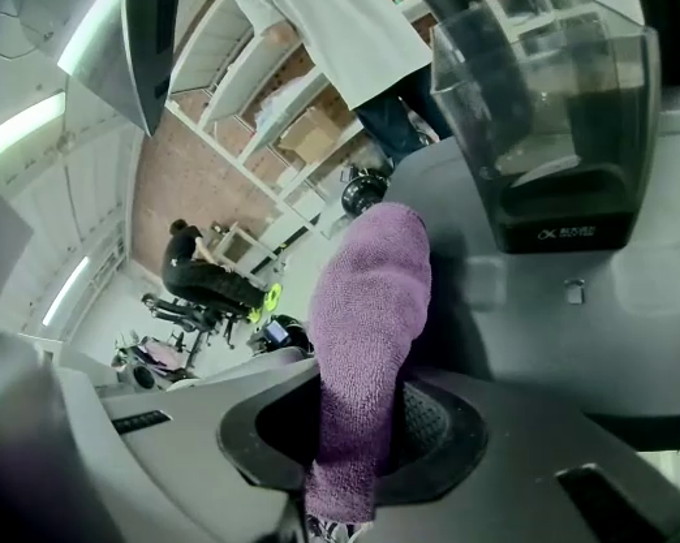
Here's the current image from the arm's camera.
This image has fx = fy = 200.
Q: please estimate depth for the spot at pixel [270, 375]
No need to be exact. Reply in plain English.
A: It's about 80 millimeters away.
Q: please estimate depth for the spot at pixel [272, 117]
No need to be exact. Reply in plain English.
A: It's about 1070 millimeters away.
Q: please estimate depth for the spot at pixel [328, 195]
No need to be exact. Reply in plain English.
A: It's about 2108 millimeters away.
Q: please estimate depth for the spot at pixel [229, 223]
No need to be exact. Reply in plain English.
A: It's about 2667 millimeters away.
Q: please estimate depth for the spot at pixel [331, 367]
No need to be exact. Reply in plain English.
A: It's about 83 millimeters away.
Q: please estimate depth for the spot at pixel [276, 235]
No need to be exact. Reply in plain English.
A: It's about 2750 millimeters away.
Q: Estimate how far from the lens the spot at pixel [400, 130] is. No need to be exact. Reply in plain English.
A: Estimated at 561 millimeters.
Q: Next, the distance between the spot at pixel [328, 195] and the spot at pixel [272, 117]. No need to be exact. Reply in plain English.
A: 1103 millimeters or so.
